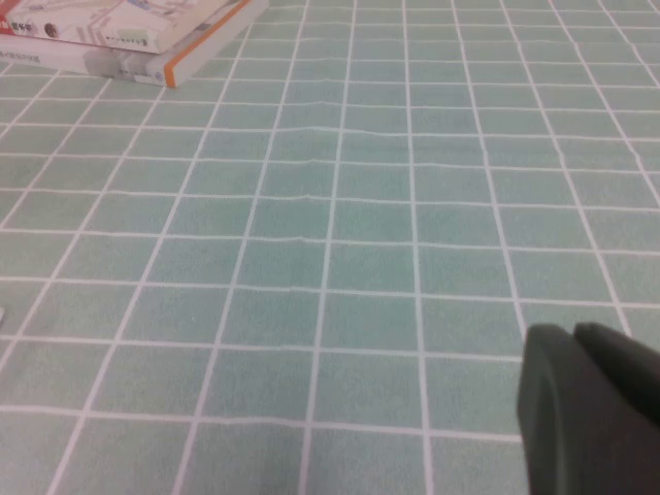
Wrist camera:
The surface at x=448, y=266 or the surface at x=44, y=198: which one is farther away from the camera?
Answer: The surface at x=44, y=198
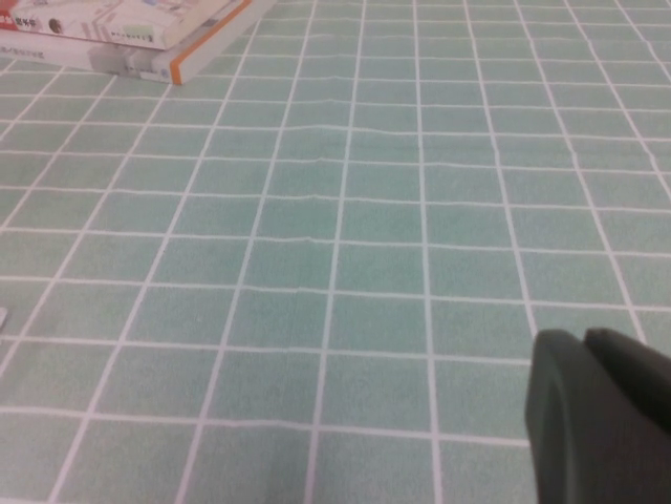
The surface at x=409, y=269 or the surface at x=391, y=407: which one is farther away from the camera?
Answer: The surface at x=409, y=269
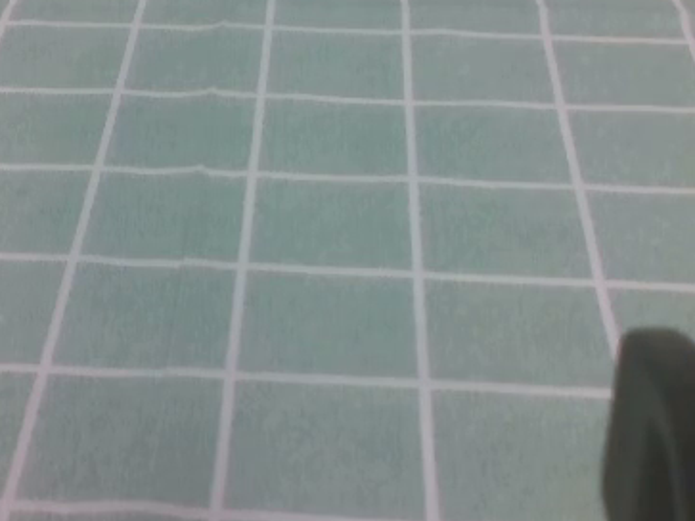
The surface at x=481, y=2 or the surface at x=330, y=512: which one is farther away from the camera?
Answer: The surface at x=481, y=2
